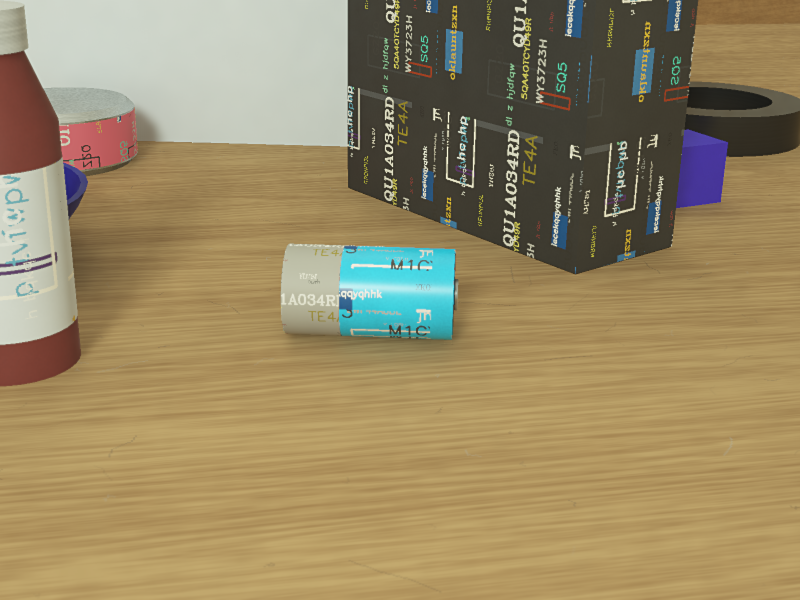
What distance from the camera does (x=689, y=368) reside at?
15.44 inches

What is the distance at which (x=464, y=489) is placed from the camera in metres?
0.315

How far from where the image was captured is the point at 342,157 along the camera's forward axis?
662 mm

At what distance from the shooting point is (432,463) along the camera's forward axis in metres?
0.328

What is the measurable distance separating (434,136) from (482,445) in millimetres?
229

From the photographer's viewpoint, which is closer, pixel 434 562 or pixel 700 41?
pixel 434 562

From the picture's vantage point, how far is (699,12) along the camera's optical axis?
5.062 meters

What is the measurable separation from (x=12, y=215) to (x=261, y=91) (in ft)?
1.123

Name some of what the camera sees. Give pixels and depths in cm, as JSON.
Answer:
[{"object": "battery", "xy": [369, 291], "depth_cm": 39.4}]

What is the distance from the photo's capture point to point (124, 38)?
0.671 m

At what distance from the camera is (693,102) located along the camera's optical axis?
0.761 m

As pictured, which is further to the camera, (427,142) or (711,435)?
(427,142)

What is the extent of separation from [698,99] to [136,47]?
36.9 cm

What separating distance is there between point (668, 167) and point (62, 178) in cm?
26.2

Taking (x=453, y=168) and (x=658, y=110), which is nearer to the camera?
(x=658, y=110)

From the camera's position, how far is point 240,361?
0.392 m

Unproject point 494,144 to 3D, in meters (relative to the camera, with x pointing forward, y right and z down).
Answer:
(0.501, 0.042, -0.069)

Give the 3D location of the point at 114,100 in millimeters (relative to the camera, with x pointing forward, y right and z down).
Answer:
(633, -160, -112)
